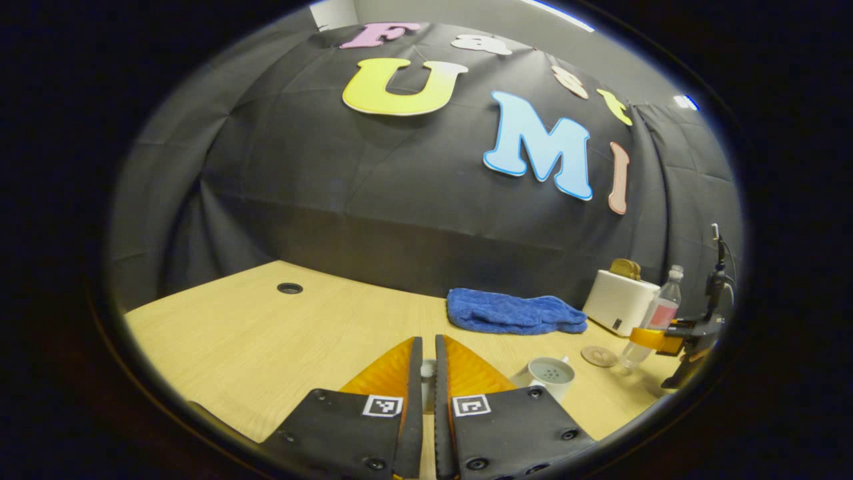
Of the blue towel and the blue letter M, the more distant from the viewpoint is the blue letter M.
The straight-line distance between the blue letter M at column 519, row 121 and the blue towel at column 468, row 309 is 617 mm.
